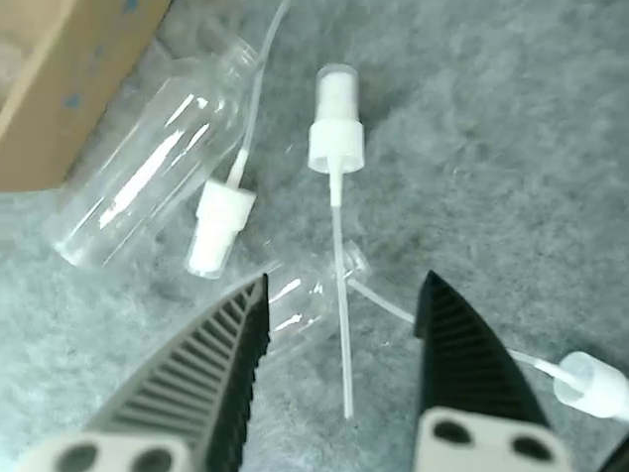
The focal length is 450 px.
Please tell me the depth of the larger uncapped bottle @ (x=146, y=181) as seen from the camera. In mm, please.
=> 225 mm
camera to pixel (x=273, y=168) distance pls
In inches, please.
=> 8.5 in
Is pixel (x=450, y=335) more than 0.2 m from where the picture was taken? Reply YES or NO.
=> NO
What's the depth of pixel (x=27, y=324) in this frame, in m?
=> 0.241 m
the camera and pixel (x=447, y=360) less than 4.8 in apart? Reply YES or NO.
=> YES
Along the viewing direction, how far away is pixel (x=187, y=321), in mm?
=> 227 mm
